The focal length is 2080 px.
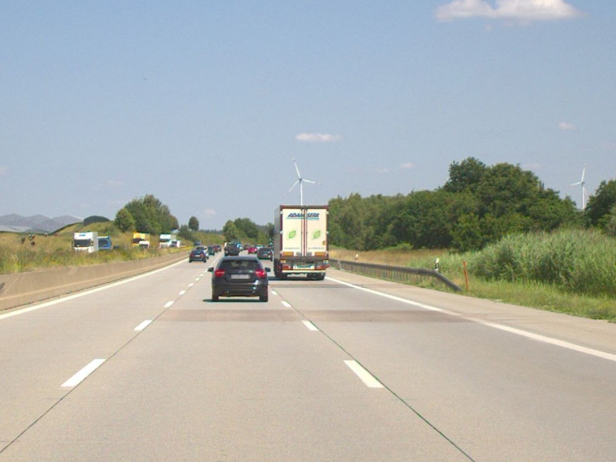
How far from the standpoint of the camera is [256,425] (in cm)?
1817

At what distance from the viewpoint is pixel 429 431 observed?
1785cm

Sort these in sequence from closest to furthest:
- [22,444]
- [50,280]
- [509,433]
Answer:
[22,444] < [509,433] < [50,280]

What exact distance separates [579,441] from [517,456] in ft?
5.15

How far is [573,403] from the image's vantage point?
21.0 meters

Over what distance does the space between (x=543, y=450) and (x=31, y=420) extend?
503cm

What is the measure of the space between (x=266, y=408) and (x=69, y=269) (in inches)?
2034

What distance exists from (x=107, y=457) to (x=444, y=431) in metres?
3.68

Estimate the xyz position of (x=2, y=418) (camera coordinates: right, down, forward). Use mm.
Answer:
(-2745, 1673, 18599)

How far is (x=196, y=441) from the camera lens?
16702 mm

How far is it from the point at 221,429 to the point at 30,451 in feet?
8.21

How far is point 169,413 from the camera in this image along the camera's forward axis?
1945 centimetres

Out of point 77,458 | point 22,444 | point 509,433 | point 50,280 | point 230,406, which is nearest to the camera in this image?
point 77,458

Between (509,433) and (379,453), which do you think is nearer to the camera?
(379,453)

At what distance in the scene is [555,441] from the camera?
55.4ft

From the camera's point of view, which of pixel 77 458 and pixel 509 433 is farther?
pixel 509 433

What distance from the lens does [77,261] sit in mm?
77378

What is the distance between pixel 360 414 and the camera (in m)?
19.6

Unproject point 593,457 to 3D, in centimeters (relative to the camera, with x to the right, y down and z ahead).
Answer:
(213, 168, 1561)

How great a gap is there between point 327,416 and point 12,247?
1729 inches

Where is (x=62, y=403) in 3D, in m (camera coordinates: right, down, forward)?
(-2.43, 1.70, 20.56)

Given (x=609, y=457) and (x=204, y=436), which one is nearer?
(x=609, y=457)

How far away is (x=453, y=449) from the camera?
1616cm
